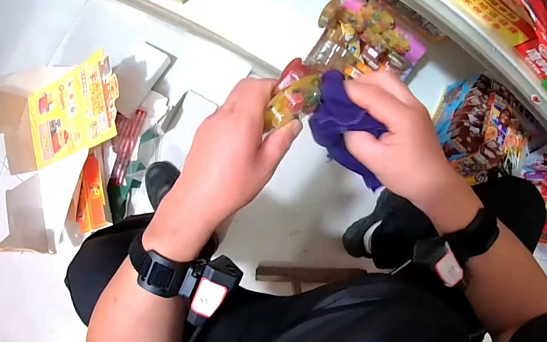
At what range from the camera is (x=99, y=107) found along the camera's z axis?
67.5 cm

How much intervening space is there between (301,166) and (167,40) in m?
0.525

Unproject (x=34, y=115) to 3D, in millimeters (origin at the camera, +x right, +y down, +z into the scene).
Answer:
(-669, -162, 704)

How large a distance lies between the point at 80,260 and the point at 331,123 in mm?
323

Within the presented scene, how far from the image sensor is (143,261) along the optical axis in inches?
9.99

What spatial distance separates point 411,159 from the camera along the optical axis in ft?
0.854

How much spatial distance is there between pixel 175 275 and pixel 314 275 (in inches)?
25.07

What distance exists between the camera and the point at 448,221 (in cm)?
26.5

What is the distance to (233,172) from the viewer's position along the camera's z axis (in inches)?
10.22

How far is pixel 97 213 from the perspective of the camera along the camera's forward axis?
737mm

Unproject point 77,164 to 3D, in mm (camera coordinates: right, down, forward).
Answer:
(-484, -21, 684)

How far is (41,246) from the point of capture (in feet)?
2.162

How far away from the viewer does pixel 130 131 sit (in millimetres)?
785

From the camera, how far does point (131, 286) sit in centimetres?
25.9

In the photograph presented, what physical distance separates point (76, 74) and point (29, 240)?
42.9 cm

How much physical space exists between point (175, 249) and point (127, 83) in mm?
663

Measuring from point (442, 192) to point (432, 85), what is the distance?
0.584 m

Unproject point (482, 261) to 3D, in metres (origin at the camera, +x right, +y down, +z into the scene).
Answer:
(0.213, 0.093, 0.271)
